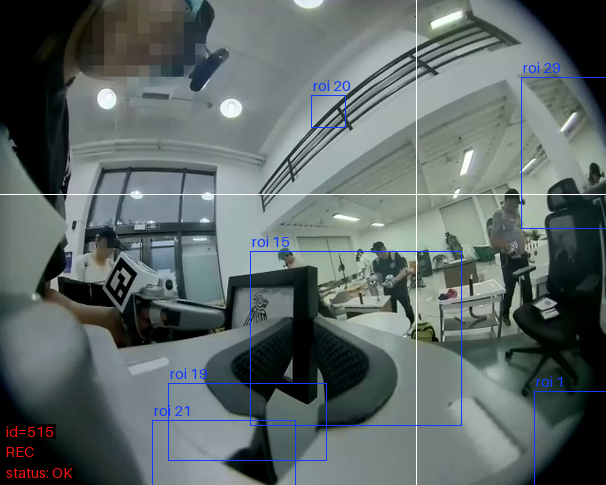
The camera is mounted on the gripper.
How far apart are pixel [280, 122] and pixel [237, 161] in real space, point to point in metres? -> 1.8
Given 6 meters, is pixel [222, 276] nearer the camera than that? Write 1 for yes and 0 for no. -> 1
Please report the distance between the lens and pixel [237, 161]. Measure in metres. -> 3.9
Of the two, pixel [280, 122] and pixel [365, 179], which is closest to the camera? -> pixel [365, 179]
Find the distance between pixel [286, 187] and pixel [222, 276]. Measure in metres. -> 2.6
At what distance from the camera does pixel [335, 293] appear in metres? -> 4.9
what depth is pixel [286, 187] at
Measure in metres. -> 3.2
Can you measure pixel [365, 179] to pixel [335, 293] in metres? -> 3.8
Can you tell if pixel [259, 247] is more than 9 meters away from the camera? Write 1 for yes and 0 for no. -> 0
